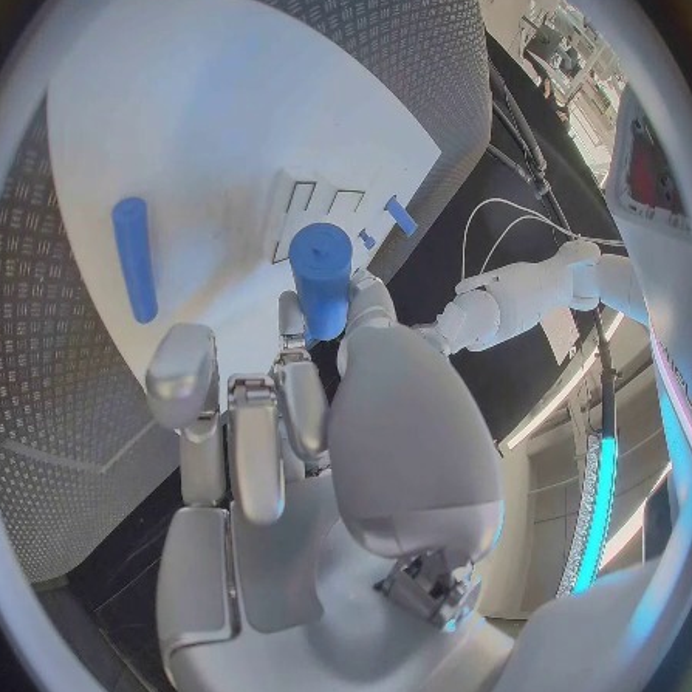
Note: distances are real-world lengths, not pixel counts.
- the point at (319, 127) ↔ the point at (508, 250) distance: 80.9 centimeters
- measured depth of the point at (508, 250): 60.4 centimeters
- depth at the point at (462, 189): 56.3 centimeters
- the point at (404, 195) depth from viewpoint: 26.8 centimeters
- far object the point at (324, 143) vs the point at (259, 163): the point at (324, 143)
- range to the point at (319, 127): 9.9 centimeters
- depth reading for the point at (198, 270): 10.6 centimeters
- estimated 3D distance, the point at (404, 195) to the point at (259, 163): 24.1 centimeters
